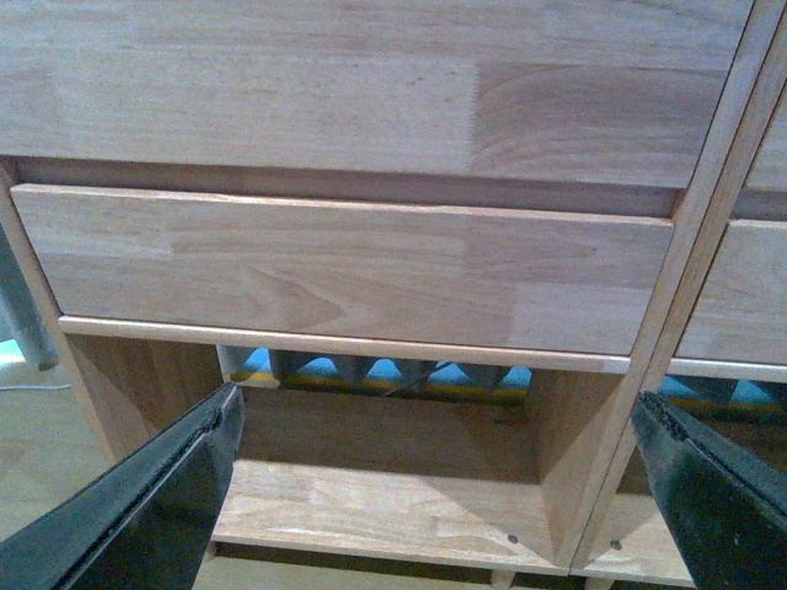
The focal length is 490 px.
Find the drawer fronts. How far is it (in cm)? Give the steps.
Location: (344, 264)
Endpoints: (35, 248), (651, 287)
Apparent size = sqrt((651 - 35)^2 + (287 - 248)^2) = 617 px
Real size ≈ 54.3 cm
Depth = focal length * real size / apparent size = 490 * 54.3 / 617 = 43.1 cm
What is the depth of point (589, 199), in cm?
37.7
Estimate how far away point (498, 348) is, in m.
0.45
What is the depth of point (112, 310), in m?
0.47
